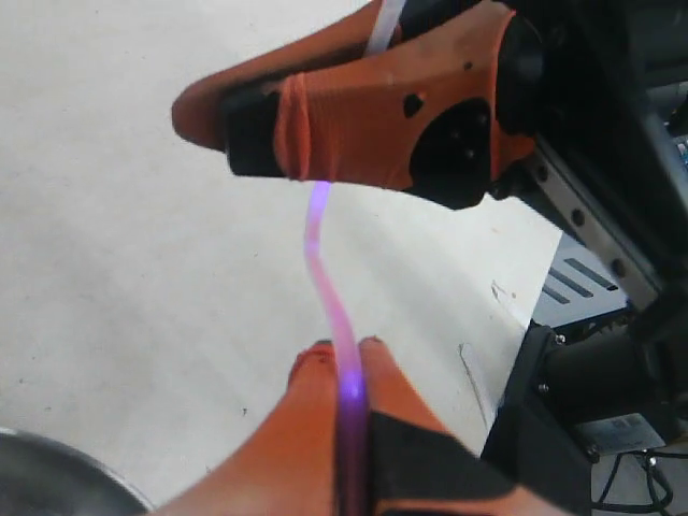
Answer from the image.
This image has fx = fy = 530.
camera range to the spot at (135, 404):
28.8 centimeters
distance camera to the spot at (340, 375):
9.7 centimeters
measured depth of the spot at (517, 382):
48.9 centimeters
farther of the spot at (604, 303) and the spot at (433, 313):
the spot at (604, 303)
